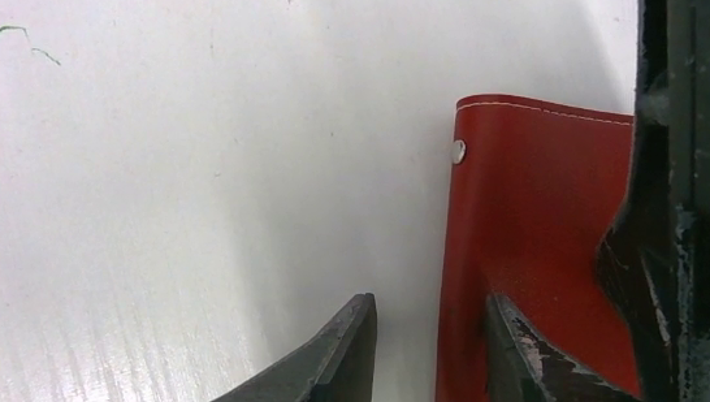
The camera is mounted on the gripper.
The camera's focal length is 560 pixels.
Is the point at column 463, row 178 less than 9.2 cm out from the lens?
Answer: no
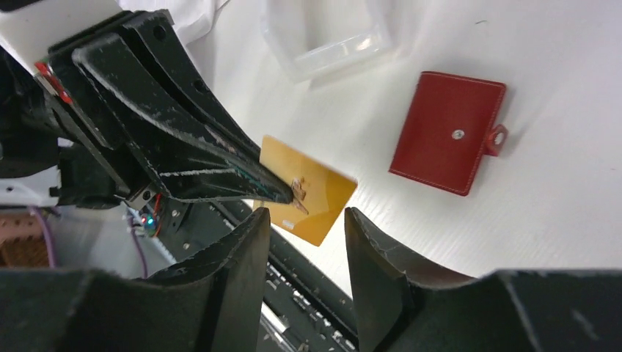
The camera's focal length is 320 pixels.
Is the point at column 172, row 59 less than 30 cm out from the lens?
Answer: yes
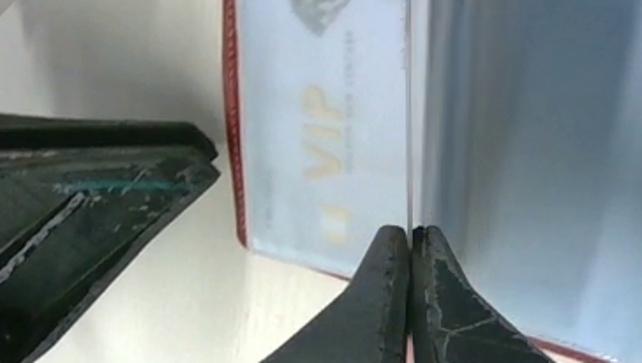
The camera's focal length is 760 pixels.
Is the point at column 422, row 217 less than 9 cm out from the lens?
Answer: no
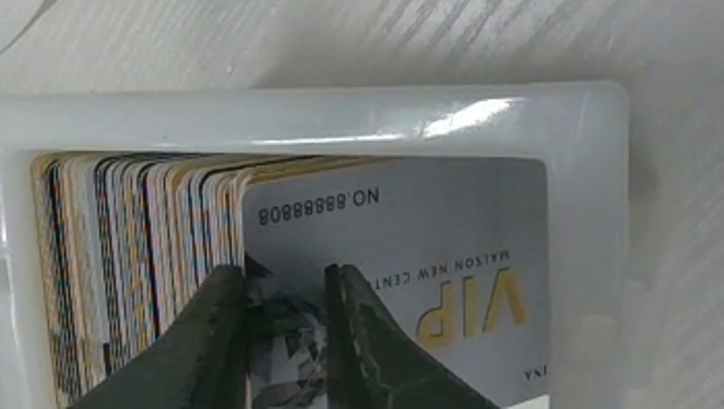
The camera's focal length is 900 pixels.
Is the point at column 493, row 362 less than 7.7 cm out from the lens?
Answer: no
